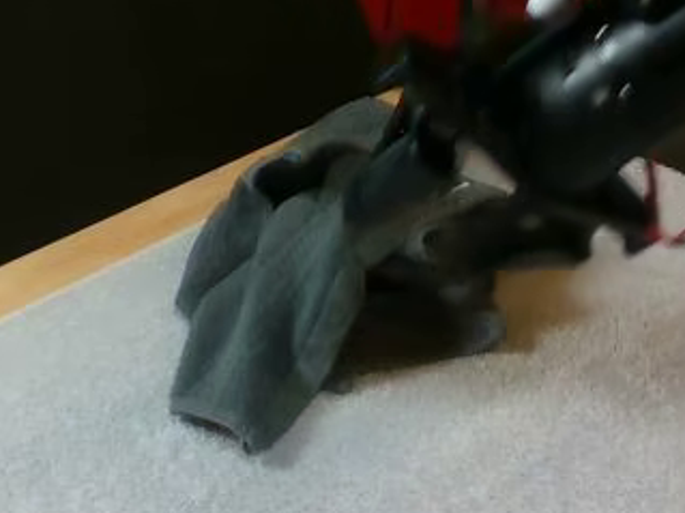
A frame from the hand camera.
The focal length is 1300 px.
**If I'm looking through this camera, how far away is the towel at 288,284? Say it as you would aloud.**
fifty-nine centimetres

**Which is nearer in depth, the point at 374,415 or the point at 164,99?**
the point at 374,415

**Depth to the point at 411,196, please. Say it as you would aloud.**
fifty-six centimetres

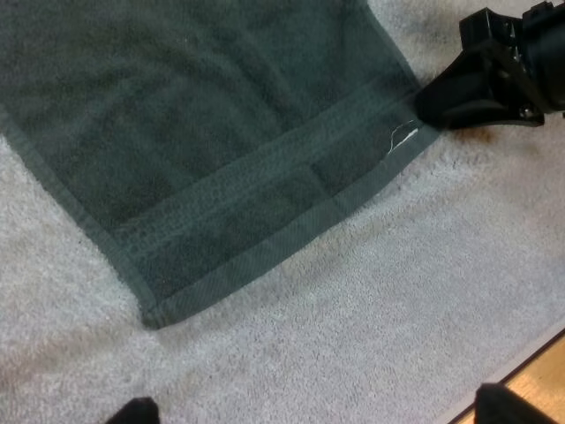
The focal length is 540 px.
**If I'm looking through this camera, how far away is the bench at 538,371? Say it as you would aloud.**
thirty-nine centimetres

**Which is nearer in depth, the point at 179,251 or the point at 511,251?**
the point at 179,251

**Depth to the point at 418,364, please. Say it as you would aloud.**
thirty-five centimetres

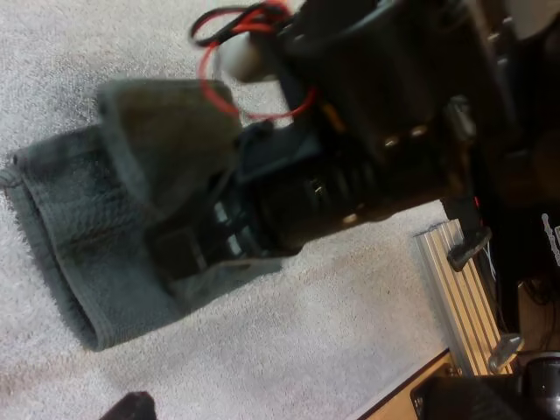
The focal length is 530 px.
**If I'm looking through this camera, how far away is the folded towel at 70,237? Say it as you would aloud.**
thirty-one centimetres

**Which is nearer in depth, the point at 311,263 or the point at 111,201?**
the point at 111,201

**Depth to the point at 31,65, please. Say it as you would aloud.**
thirty-two centimetres

